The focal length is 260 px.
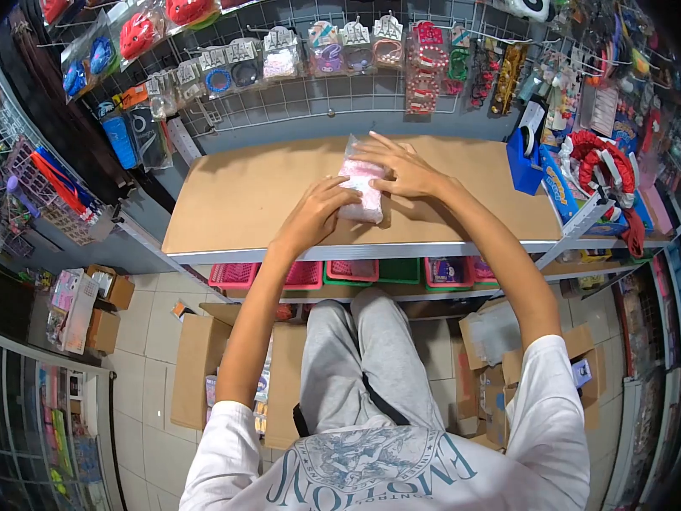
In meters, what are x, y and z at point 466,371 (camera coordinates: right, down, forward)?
(0.565, 0.508, 0.983)

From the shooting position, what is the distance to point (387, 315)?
1.917ft

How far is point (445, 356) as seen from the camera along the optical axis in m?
1.03

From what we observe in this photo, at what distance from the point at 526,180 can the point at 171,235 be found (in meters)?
0.78

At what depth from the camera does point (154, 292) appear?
3.977 feet

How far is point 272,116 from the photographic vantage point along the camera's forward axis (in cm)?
55.0

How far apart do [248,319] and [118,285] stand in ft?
4.44

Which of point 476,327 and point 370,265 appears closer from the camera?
point 370,265

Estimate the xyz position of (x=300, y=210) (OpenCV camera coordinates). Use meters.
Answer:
(-0.060, -0.069, 0.392)

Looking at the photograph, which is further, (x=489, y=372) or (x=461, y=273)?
(x=489, y=372)

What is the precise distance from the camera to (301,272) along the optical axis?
75.0cm

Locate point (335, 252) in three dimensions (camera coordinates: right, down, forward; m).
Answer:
(-0.009, -0.005, 0.468)

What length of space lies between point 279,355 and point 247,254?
46.6 centimetres

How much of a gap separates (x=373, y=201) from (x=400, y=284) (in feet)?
1.04

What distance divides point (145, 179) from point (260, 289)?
63.9 centimetres

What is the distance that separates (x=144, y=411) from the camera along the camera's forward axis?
897 millimetres

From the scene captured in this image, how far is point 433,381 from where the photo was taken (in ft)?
3.20

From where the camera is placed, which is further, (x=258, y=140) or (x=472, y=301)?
(x=472, y=301)

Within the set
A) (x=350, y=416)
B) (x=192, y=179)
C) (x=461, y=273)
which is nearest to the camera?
(x=350, y=416)

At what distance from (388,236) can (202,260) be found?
0.37 meters

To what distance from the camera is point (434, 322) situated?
3.584 feet

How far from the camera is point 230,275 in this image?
713 mm

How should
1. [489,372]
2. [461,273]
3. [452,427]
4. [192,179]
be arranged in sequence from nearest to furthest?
[192,179]
[461,273]
[489,372]
[452,427]
